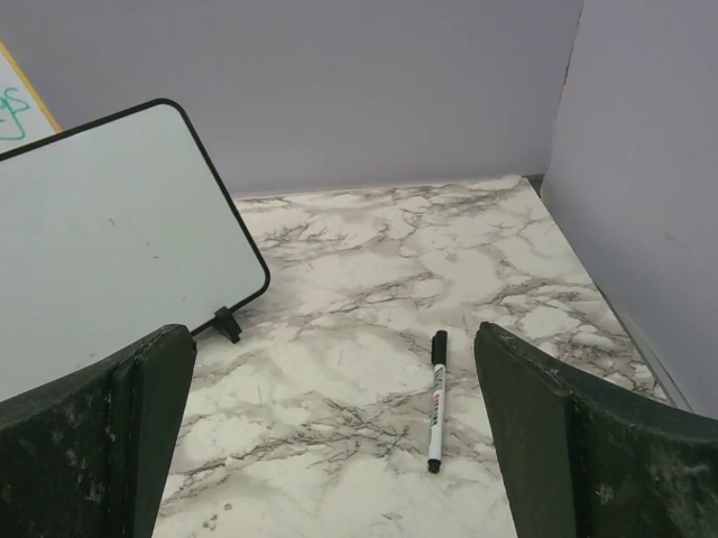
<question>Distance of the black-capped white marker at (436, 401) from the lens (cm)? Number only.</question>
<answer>41.4</answer>
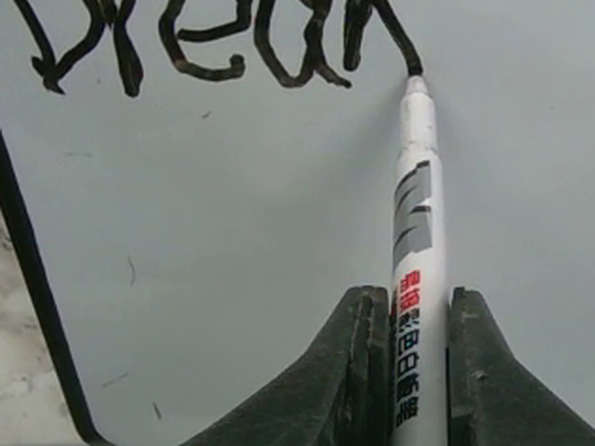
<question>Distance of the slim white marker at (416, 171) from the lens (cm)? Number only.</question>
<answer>16.2</answer>
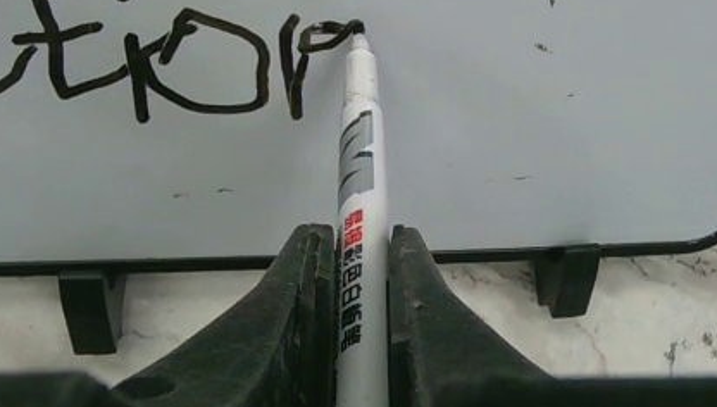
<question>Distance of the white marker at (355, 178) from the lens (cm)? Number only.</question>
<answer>15.3</answer>
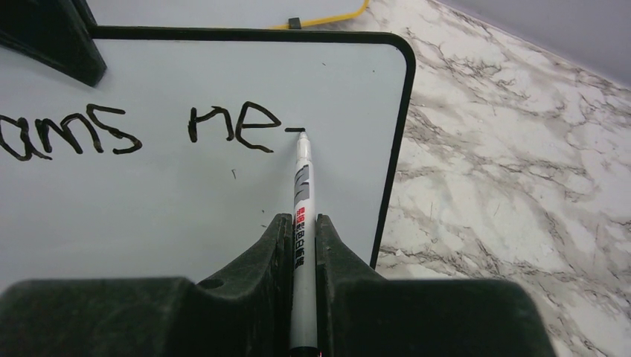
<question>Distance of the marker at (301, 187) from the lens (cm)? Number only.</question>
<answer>15.5</answer>
